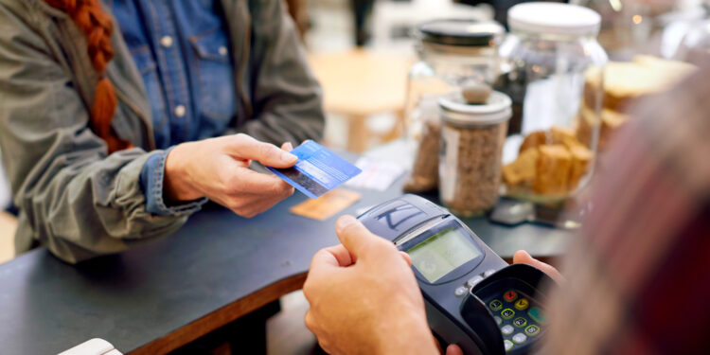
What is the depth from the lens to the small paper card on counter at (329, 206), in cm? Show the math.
Opposite edges: (299, 215), (359, 193)
Actual size across the view ~ 13.5 cm
Size in pixels = sqrt((359 - 299)**2 + (215 - 193)**2) = 64 px
Focal length ~ 560 px
Depth = focal length * actual size / size in pixels = 560 * 13.5 / 64 = 118.1 cm
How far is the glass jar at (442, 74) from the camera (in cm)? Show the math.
Opposite edges: (451, 19), (435, 189)
Actual size across the view ~ 38.6 cm
Size in pixels = sqrt((451 - 435)**2 + (189 - 19)**2) = 171 px
Depth = focal length * actual size / size in pixels = 560 * 38.6 / 171 = 126.4 cm
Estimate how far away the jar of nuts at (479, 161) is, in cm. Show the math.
Opposite edges: (460, 93), (460, 215)
Actual size across the view ~ 24.2 cm
Size in pixels = 215 - 93 = 122 px
Depth = focal length * actual size / size in pixels = 560 * 24.2 / 122 = 111.1 cm
